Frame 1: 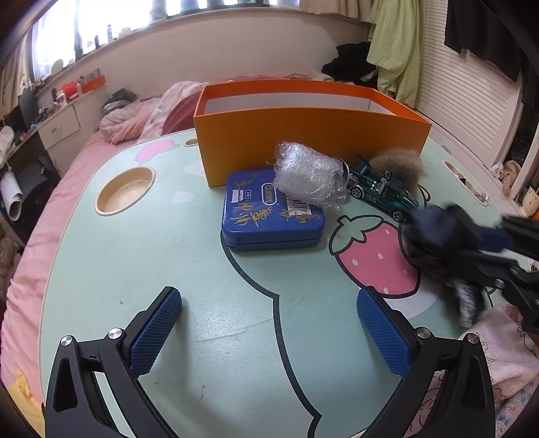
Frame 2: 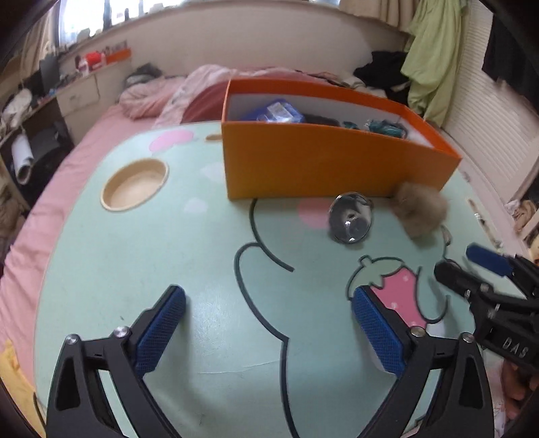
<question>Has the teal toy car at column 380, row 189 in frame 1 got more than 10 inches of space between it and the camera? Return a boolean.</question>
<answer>False</answer>
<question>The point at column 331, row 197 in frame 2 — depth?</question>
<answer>6.8 inches.</answer>
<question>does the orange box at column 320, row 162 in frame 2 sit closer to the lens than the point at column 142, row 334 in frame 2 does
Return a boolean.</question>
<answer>False</answer>
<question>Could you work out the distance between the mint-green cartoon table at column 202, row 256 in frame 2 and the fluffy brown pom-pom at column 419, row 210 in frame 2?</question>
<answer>6.7 inches.</answer>
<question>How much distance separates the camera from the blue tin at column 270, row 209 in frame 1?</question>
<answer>5.0 inches.</answer>
